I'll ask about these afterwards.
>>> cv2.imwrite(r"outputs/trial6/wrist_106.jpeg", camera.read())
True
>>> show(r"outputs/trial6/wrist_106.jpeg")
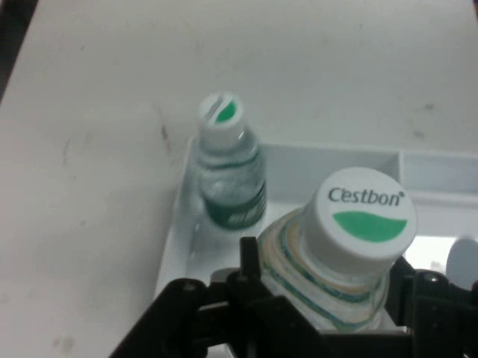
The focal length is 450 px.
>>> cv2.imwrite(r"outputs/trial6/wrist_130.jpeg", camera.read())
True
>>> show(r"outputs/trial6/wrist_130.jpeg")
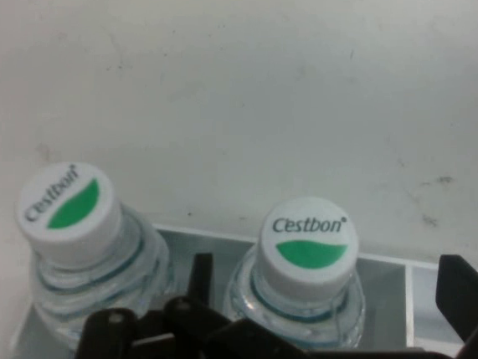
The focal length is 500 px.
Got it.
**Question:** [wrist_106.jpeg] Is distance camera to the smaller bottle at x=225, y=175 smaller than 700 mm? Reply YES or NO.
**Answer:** YES

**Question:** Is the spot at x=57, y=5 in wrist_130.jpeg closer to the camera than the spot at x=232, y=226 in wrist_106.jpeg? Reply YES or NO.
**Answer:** NO

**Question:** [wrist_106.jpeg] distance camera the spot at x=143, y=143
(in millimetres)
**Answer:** 509

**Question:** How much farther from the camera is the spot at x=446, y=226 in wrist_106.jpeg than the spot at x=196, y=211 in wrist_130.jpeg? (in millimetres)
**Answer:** 63

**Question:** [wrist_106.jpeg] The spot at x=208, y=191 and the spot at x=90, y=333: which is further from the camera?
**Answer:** spot at x=90, y=333

